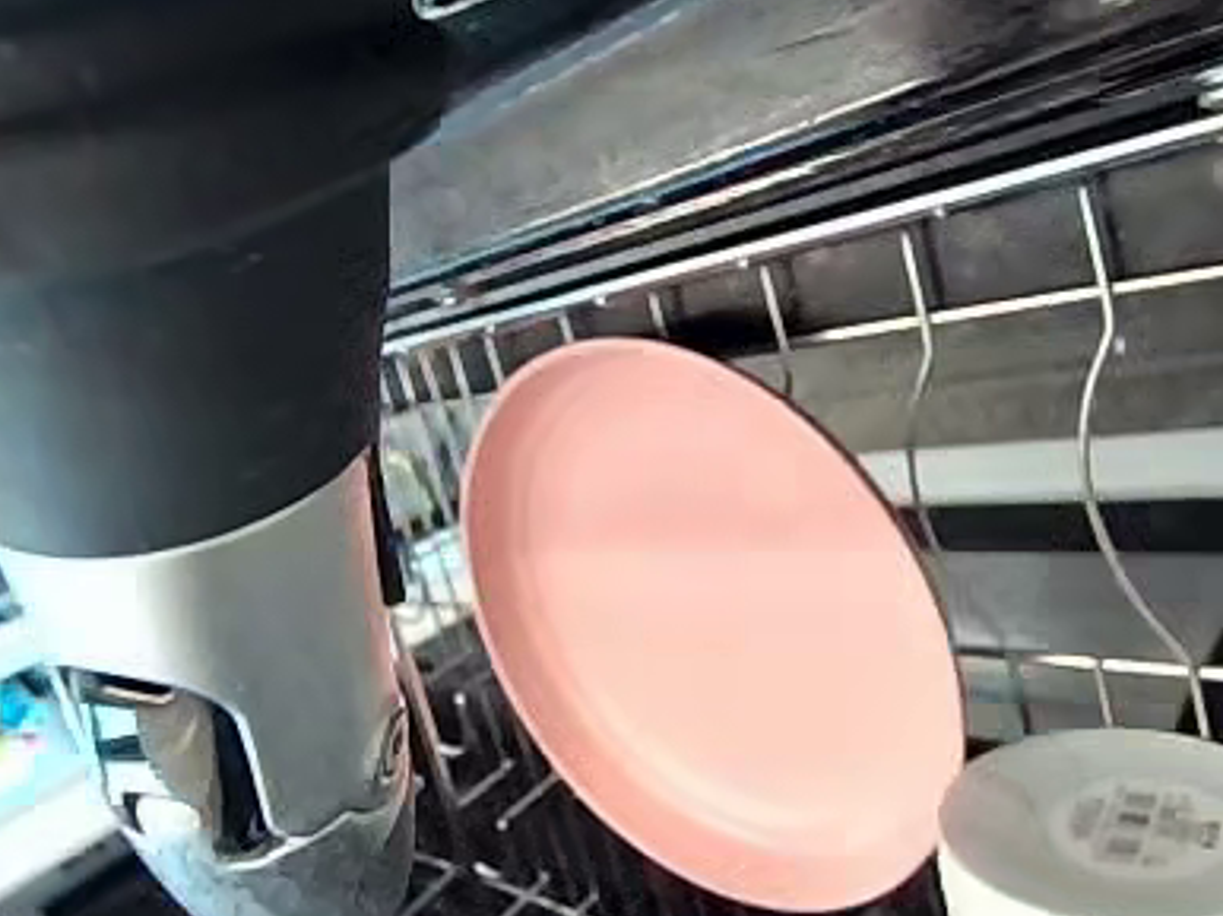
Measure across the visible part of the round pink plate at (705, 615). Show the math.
Physical span ~ 21.3 cm
Edges: (536, 362), (890, 892)
Span in the image = sqrt((890 - 536)**2 + (892 - 362)**2) = 637 px
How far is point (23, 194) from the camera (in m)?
0.095
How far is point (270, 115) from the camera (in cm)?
10.3
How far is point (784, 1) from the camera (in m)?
0.185
